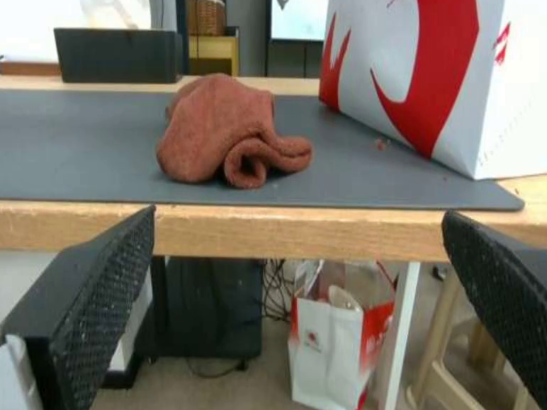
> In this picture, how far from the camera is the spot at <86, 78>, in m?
0.695
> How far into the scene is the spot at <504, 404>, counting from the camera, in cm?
108.3
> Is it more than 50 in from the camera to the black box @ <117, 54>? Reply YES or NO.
NO.
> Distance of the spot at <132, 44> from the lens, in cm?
67.3
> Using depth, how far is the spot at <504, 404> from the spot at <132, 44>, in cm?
128.5
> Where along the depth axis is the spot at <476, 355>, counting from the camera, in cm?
119.8
